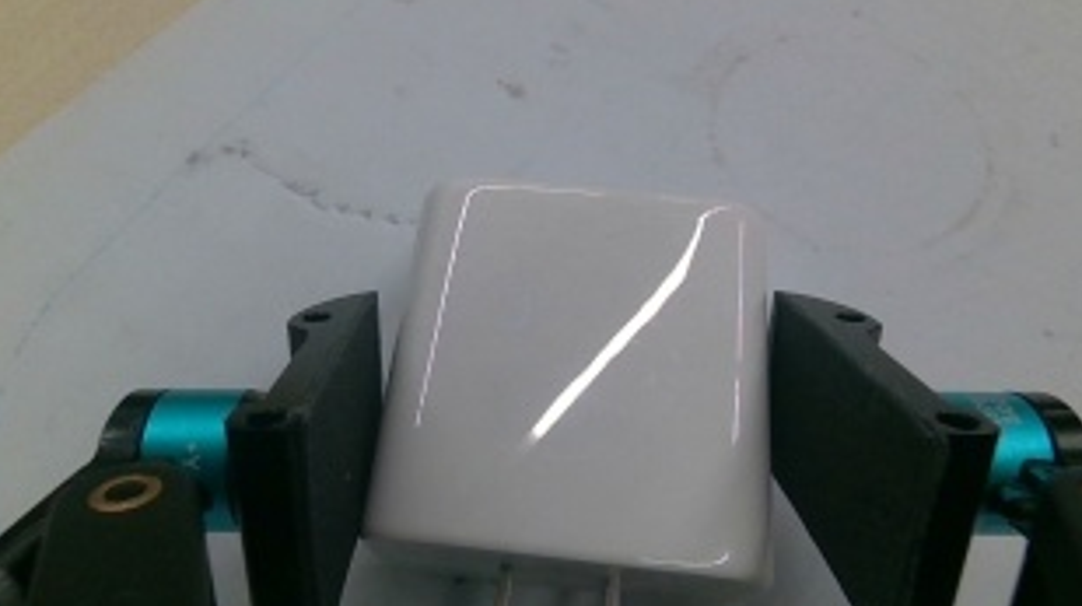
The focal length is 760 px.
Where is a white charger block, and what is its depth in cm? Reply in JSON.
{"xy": [572, 464], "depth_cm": 8.1}
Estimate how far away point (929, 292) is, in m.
0.124
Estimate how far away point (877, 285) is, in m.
0.124
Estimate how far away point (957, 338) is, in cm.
12.0
